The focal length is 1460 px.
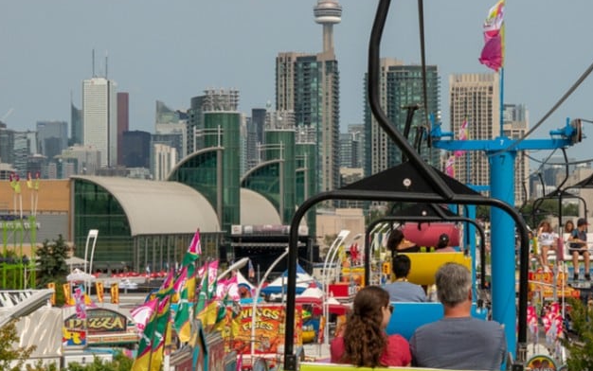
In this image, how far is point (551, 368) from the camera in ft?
98.7

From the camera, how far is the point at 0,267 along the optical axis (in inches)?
2877

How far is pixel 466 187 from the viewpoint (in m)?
6.97

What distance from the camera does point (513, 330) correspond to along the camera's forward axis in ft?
54.0

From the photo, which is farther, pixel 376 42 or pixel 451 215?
pixel 451 215

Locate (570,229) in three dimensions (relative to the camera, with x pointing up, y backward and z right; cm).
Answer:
(-87, -2841, 537)

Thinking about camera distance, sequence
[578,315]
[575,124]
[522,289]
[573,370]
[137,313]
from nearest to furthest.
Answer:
[522,289] < [575,124] < [573,370] < [578,315] < [137,313]

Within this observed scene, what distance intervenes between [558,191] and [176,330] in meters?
6.13

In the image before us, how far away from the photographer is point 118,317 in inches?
1956

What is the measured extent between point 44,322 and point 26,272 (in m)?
52.7

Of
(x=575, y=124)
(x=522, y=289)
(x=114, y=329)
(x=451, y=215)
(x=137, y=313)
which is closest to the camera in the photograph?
(x=522, y=289)

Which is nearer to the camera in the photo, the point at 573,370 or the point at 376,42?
the point at 376,42

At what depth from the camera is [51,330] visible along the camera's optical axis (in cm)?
2722

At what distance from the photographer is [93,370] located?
28.3m

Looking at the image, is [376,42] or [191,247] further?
[191,247]

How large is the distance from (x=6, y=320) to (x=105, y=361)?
18.9m

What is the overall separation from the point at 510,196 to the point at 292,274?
1122 cm

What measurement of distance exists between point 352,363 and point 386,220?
19.7 feet

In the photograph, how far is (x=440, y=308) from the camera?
969 cm

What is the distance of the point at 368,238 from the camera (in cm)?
1307

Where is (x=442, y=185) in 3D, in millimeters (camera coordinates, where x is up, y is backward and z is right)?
(-2, -6500, 653)

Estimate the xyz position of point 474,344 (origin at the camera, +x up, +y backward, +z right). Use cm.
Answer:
(-73, -665, 81)

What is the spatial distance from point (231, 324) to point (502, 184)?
1135cm
